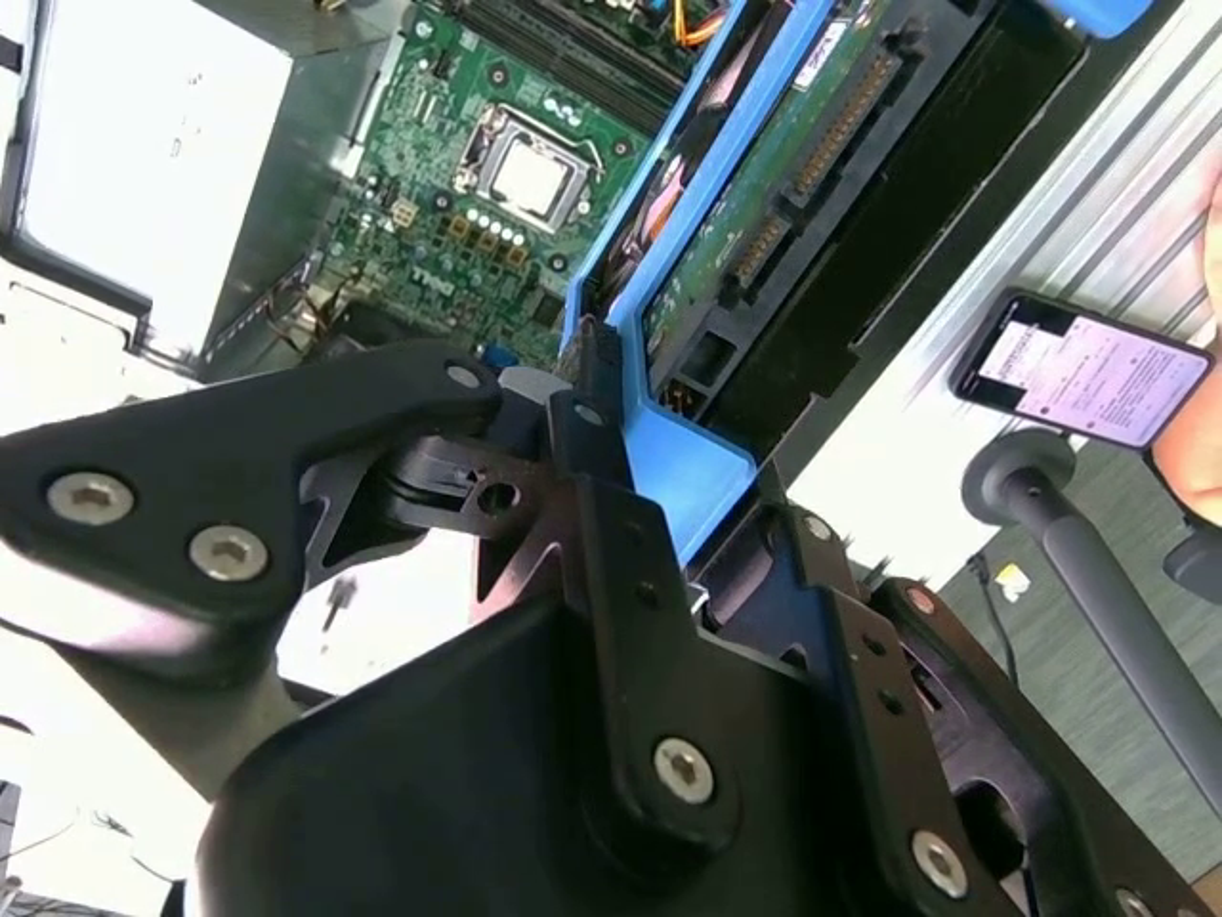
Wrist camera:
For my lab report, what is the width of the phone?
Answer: Roughly 81 mm.
